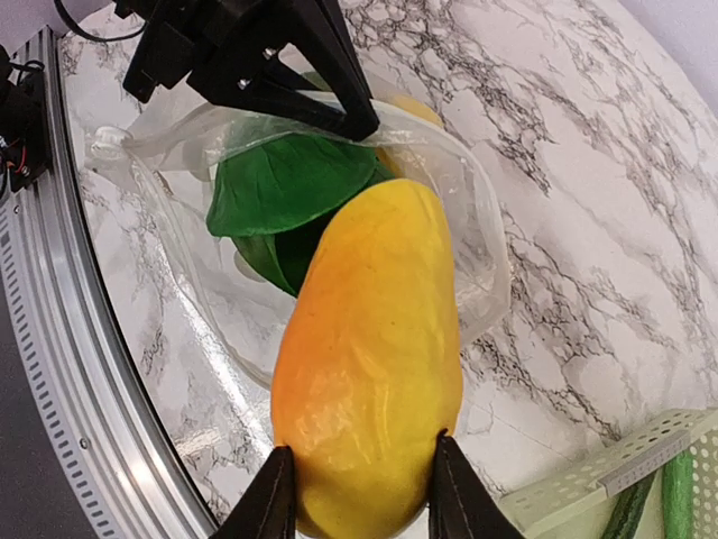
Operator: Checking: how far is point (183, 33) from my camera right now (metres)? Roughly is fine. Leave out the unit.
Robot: 0.11
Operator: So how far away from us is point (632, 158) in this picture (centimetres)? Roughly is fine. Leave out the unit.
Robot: 31
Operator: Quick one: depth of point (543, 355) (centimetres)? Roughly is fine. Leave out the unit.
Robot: 28
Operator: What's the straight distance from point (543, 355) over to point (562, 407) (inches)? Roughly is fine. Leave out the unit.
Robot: 2
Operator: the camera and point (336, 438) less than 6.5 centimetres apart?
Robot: No
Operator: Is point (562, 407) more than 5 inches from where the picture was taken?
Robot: Yes
